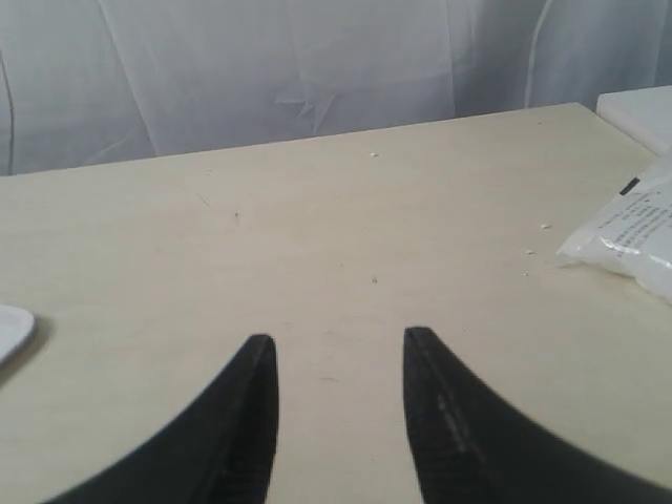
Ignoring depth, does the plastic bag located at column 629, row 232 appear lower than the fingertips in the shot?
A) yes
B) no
B)
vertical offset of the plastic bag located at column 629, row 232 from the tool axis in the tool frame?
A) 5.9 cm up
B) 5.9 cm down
B)
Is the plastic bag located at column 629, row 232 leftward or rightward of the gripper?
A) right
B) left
A)
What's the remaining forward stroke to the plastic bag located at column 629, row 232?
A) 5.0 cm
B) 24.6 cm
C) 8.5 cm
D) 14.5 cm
B)
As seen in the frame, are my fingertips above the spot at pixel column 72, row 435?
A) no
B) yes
B)
